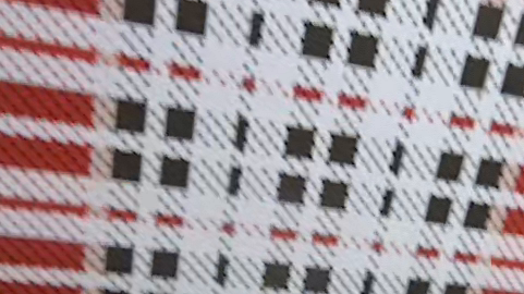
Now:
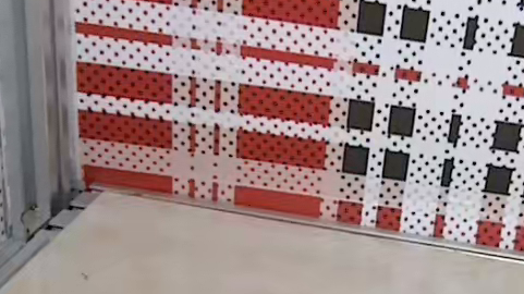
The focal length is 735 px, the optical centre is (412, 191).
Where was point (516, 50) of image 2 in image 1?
[282, 197]
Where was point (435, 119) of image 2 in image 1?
[201, 262]
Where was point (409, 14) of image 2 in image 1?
[168, 164]
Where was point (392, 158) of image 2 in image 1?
out of view
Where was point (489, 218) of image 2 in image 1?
out of view
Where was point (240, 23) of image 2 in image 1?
out of view
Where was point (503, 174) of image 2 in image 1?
out of view
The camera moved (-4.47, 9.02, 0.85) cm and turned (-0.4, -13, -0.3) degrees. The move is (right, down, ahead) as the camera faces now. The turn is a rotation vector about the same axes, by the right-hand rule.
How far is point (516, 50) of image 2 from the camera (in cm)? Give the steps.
In image 1: (282, 197)
Lens distortion: small, but non-square pixels can throw off triangulation
Estimated depth ≈ 50.0 cm
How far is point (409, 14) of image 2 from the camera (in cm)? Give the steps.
In image 1: (168, 164)
Lens distortion: small, but non-square pixels can throw off triangulation
Estimated depth ≈ 49.1 cm
